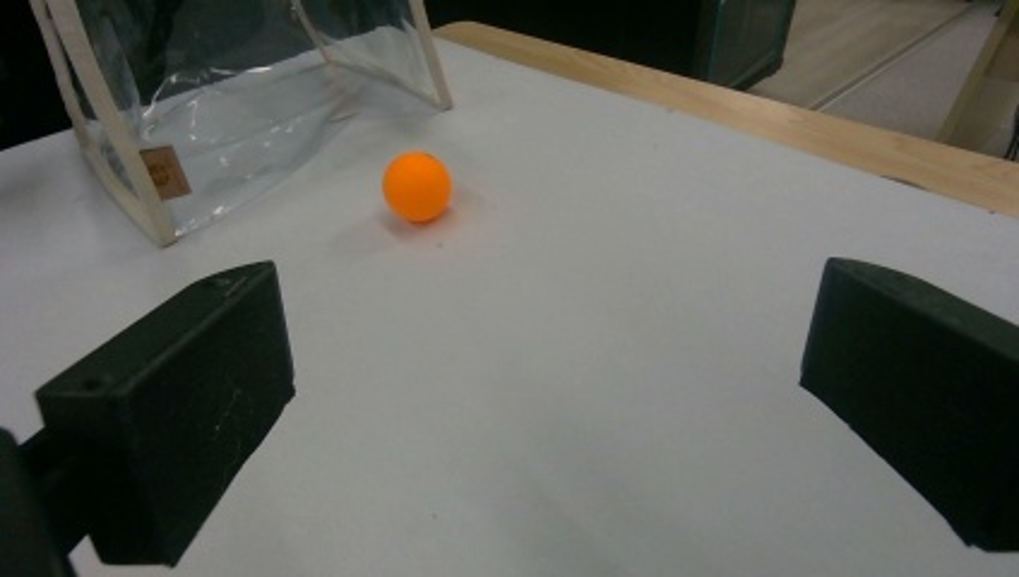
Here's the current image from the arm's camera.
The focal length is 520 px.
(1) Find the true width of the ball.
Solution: ~40 millimetres
